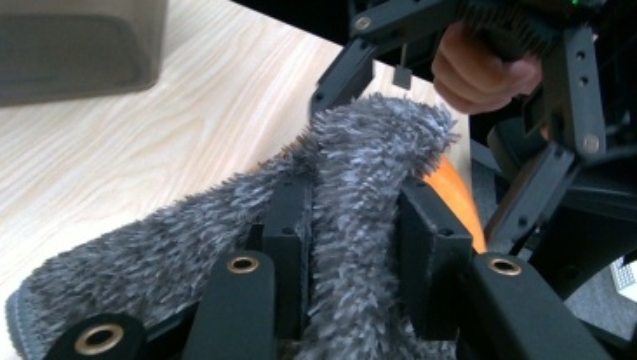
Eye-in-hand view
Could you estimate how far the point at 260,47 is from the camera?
0.399 m

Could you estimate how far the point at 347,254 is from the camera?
0.083 m

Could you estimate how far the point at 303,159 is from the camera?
0.117 m

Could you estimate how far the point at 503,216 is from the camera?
0.126 m

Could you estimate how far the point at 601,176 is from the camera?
0.315 m

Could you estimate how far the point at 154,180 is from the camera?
0.249 m

